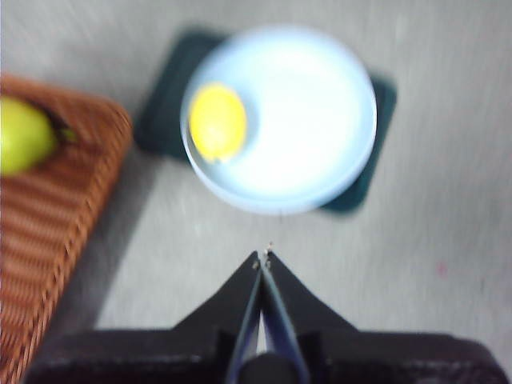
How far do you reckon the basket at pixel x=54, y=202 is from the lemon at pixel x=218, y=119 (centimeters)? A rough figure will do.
20 centimeters.
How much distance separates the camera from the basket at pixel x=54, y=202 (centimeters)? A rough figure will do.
38 centimeters.
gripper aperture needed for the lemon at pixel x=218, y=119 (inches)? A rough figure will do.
2 inches.
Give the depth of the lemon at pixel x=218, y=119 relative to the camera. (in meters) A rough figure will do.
0.34 meters.
